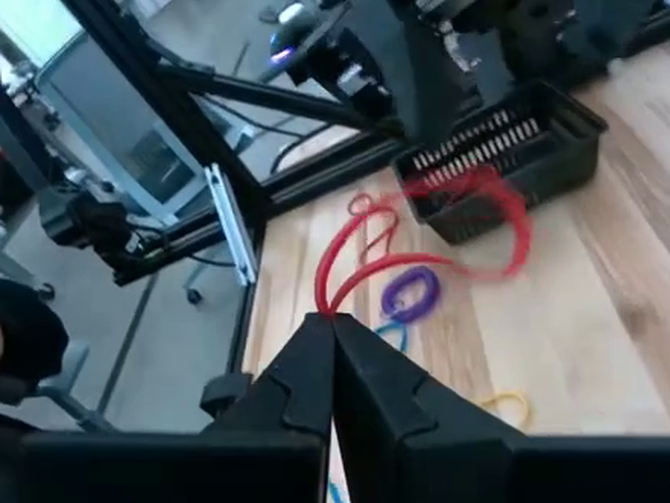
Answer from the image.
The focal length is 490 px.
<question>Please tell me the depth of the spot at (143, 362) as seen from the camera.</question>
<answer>211.3 centimetres.</answer>
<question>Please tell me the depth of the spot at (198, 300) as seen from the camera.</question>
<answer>220.1 centimetres.</answer>
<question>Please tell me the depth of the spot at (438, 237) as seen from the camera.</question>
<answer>47.4 centimetres.</answer>
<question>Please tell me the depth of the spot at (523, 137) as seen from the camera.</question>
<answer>49.2 centimetres.</answer>
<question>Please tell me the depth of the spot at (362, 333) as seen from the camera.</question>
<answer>9.3 centimetres.</answer>
